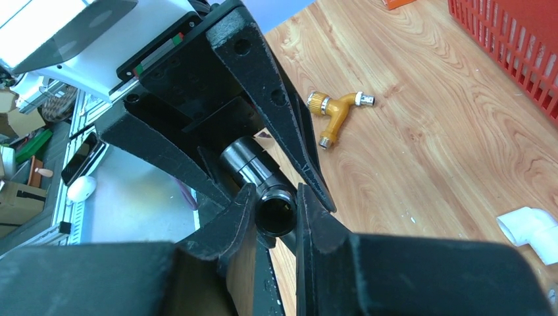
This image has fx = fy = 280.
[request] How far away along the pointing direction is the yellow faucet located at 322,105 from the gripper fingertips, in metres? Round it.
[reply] 0.29
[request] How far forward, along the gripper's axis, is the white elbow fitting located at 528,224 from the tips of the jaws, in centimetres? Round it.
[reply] 5
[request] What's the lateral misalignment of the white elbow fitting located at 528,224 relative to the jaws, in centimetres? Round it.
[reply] 27 to the right
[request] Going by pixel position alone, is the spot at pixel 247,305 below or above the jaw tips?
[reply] below
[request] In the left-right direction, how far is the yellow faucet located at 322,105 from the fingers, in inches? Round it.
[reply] 3 to the right
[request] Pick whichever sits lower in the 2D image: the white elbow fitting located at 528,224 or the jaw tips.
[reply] the white elbow fitting located at 528,224
